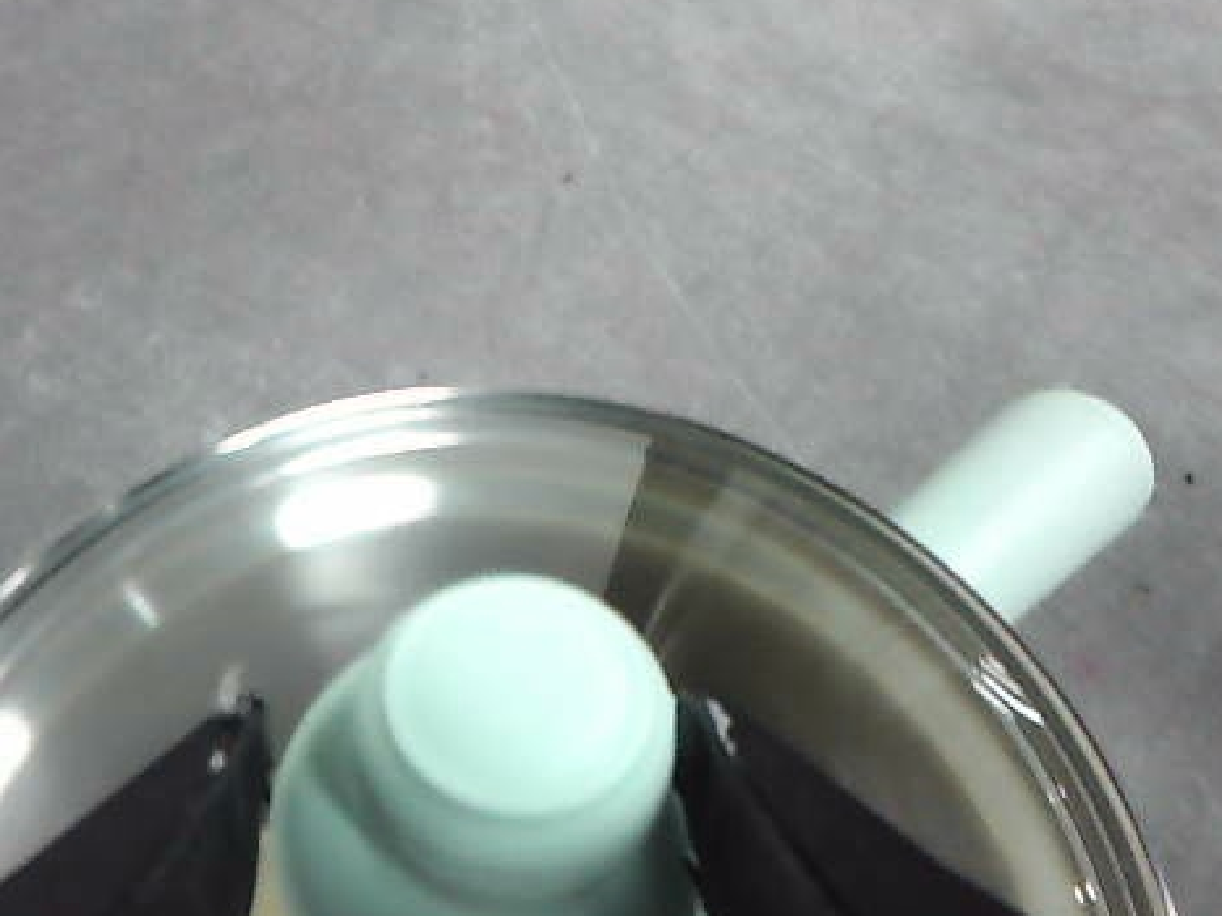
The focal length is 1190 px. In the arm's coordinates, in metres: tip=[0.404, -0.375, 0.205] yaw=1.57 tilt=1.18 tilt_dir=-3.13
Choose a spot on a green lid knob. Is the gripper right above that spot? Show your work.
Green lid knob: at (495, 760)
Where the gripper would land: (477, 683)
Offset right in the picture ≈ 0.002 m
Offset up in the picture ≈ -0.022 m
Picture right, in the arm's axes = (cos(yaw), sin(yaw)) = (cos(1.57), sin(1.57)) = (0.001, 1.000)
Picture up, in the arm's axes = (-sin(yaw), cos(yaw)) = (-1.000, 0.001)
Move = offset right × picture right + offset up × picture up = 0.002 × (0.001, 1.000) + (-0.022) × (-1.000, 0.001) = (0.022, 0.002) m
New position = tip + move = (0.404, -0.375) + (0.022, 0.002) = (0.426, -0.373) m
Distance to move = √(0.022² + 0.002²) = 0.022 m
Lined up (within 0.02 m)? 0.022 ≥ 0.02, so no
